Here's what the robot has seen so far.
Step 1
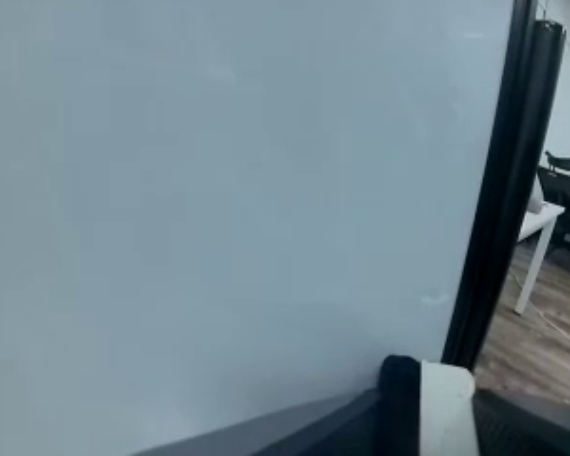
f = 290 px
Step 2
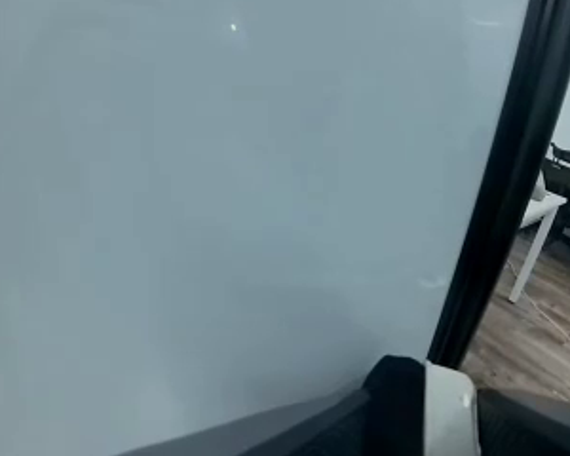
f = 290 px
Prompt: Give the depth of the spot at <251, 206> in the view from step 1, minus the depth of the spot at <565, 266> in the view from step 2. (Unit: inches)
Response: -58.0 inches

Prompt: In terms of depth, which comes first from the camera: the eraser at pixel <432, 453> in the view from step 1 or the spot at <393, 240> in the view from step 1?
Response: the eraser at pixel <432, 453> in the view from step 1

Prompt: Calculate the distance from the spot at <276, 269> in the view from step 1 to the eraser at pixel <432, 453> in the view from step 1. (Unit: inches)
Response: 3.1 inches

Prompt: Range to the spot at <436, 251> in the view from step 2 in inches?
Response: 4.6 inches

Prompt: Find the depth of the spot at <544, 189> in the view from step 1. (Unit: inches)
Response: 68.3 inches

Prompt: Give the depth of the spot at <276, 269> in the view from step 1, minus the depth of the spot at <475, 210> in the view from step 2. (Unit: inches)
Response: -1.4 inches

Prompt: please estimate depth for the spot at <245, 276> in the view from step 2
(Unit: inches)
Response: 3.2 inches

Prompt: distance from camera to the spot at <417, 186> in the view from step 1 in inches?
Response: 3.8 inches

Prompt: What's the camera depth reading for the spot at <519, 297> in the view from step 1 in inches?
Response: 50.5 inches

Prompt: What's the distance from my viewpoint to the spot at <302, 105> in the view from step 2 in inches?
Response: 2.6 inches

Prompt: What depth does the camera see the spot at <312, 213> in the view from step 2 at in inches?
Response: 3.2 inches

